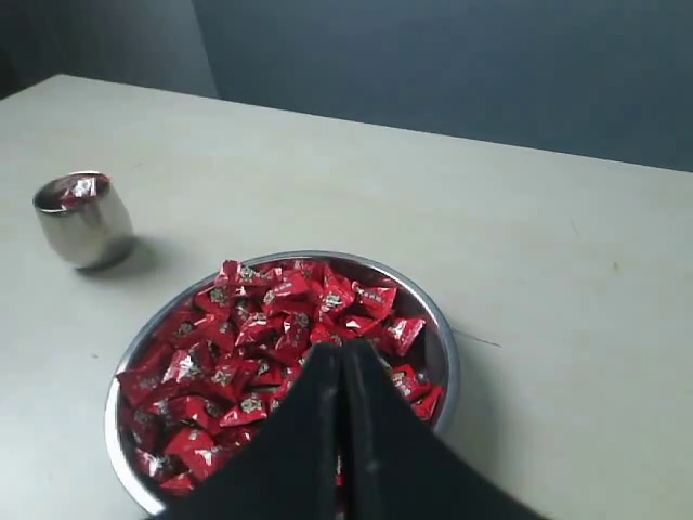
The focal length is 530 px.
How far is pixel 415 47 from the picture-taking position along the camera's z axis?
90.6cm

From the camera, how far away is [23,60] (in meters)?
1.695

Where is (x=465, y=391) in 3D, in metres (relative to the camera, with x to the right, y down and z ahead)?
(0.084, 0.108, 0.375)

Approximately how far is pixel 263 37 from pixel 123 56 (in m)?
0.516

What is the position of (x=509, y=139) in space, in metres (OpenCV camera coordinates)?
(0.279, -0.166, 0.907)

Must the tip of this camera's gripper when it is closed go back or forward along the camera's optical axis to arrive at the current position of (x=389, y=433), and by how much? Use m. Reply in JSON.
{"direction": "back", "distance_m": 0.041}

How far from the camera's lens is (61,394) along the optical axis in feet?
1.326

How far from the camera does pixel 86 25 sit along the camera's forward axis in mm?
1405

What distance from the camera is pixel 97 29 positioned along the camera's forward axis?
138.4 centimetres

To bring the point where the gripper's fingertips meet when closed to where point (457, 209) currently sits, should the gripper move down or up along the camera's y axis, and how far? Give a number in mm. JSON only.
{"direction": "up", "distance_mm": 60}

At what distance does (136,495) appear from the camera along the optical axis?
29.7 centimetres

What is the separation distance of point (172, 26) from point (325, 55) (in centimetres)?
42.3

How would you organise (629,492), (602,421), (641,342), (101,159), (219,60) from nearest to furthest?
1. (629,492)
2. (602,421)
3. (641,342)
4. (101,159)
5. (219,60)

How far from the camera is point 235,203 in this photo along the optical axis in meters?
0.589

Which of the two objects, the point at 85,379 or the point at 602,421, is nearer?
the point at 602,421

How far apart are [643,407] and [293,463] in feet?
1.170

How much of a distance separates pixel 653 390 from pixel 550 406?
2.77 inches

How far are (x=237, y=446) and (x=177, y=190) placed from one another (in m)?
0.360

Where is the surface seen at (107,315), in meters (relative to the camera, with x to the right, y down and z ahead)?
(-0.205, 0.068, 0.466)

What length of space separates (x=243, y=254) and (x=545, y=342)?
0.281 m

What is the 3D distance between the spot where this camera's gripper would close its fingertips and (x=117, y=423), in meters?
0.265

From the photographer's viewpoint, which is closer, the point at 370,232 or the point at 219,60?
the point at 370,232

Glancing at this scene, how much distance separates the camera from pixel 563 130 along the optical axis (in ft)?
2.768

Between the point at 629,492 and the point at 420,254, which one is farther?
the point at 420,254

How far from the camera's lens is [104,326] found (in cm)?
45.6

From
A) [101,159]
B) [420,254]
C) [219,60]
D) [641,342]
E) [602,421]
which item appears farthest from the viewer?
[219,60]

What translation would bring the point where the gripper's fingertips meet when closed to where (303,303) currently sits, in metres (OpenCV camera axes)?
(-0.031, 0.020, 0.295)
